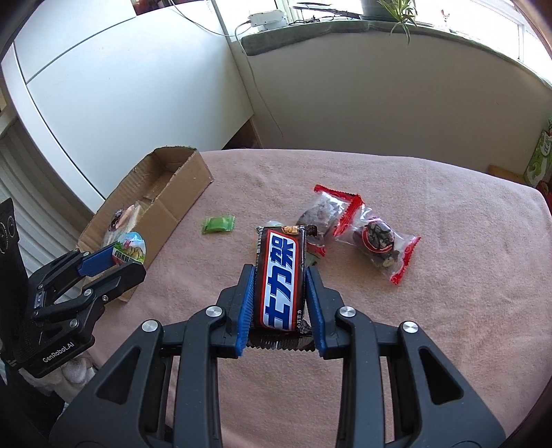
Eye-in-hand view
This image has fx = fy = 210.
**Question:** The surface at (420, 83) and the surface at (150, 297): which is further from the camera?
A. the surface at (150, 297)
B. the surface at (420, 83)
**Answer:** B

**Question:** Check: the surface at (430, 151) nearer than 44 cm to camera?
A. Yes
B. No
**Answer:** B

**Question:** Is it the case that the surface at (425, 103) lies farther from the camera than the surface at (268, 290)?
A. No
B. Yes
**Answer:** B

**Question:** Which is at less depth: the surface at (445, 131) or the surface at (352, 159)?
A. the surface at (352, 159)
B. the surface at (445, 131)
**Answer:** A

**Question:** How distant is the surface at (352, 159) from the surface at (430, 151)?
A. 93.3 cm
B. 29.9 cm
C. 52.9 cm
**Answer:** C

